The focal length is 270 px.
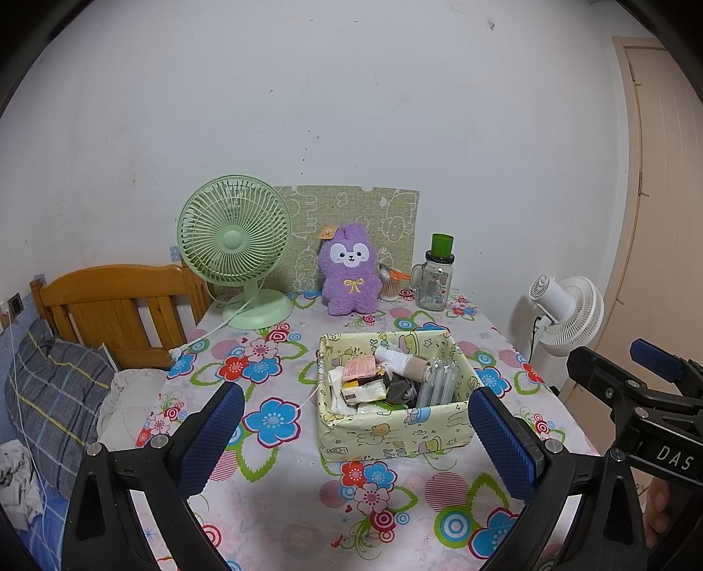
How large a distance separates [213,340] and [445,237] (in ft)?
1.860

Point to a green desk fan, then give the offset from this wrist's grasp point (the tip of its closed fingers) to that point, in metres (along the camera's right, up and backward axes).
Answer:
[235,246], offset (-0.206, 0.140, -0.300)

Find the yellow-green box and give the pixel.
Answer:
(396,433)

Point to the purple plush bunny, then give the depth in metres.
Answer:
(350, 272), 0.607 metres

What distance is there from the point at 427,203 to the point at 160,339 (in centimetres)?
90.3

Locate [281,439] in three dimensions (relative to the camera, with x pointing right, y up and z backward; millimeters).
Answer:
(-98, -179, -326)

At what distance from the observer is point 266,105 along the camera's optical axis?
1.617 feet

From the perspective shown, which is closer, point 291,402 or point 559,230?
point 291,402

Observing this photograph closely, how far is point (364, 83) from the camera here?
1.636 feet

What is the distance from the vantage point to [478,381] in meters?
0.299

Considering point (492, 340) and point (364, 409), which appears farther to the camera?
point (492, 340)

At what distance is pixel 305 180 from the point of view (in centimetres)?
60.4

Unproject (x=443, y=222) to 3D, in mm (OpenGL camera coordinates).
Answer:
(249, 235, -702)

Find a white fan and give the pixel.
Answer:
(567, 314)

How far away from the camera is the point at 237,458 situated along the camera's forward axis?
28.8 centimetres

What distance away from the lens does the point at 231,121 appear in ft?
1.626

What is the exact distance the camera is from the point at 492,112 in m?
0.552

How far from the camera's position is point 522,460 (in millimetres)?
61

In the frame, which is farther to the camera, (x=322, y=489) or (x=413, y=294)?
(x=413, y=294)

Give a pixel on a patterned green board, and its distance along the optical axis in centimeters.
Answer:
[351,216], 66.4 centimeters

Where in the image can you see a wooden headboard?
[119,308]

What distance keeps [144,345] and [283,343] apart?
603 millimetres

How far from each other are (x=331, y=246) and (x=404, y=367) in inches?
14.96
